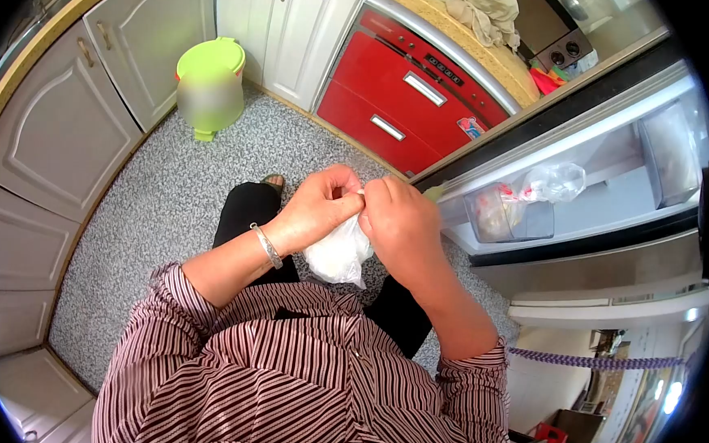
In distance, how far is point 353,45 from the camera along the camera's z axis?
120.2 cm

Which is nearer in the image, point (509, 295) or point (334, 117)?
point (334, 117)

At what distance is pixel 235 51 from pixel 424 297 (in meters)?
0.956

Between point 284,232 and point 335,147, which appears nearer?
point 284,232

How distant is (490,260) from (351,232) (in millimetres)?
1229

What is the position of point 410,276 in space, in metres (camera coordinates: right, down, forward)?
(0.062, 0.061, 0.268)

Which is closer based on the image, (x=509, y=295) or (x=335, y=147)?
(x=335, y=147)

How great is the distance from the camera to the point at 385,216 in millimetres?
253

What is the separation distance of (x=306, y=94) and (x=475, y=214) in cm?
81.2

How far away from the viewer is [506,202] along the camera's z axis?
43.2cm

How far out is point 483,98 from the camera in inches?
23.96

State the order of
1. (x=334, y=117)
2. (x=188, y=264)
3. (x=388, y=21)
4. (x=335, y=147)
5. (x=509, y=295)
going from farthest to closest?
(x=509, y=295), (x=335, y=147), (x=334, y=117), (x=388, y=21), (x=188, y=264)

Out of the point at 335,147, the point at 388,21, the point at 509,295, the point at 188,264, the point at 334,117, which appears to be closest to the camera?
the point at 188,264

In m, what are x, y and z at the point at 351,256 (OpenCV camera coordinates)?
(-0.004, 0.045, 0.319)

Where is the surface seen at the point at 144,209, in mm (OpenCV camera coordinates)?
(-844, -51, 746)

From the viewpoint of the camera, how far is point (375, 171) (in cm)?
114.5

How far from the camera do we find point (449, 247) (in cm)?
121.5

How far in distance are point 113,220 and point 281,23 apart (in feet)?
3.358

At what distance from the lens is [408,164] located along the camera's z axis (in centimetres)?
105.6

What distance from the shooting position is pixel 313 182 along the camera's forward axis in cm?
27.7

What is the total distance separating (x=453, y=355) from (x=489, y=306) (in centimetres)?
124.1

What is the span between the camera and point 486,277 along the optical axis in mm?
1287

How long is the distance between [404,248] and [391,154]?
0.872 m
